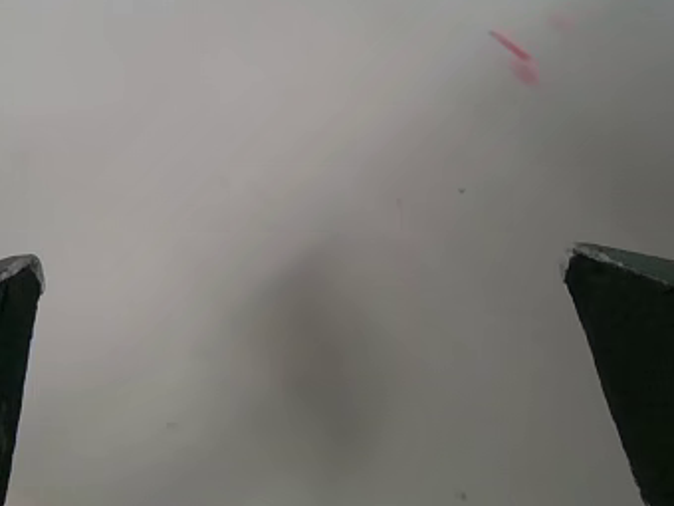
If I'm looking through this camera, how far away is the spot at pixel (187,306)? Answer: 15 cm
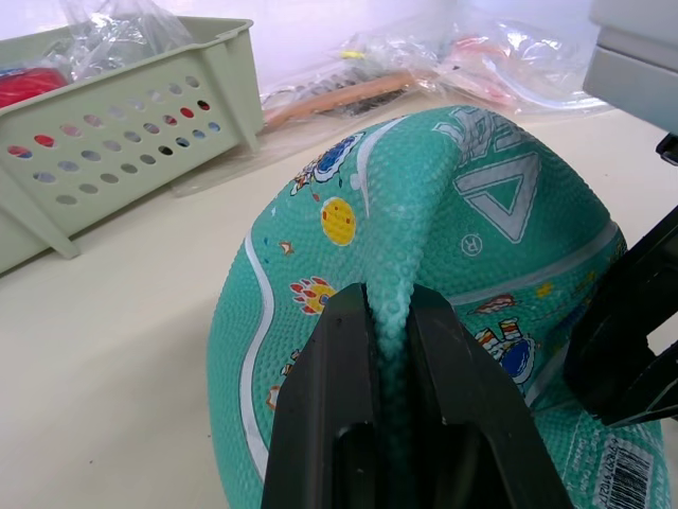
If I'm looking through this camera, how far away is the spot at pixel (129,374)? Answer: 24 cm
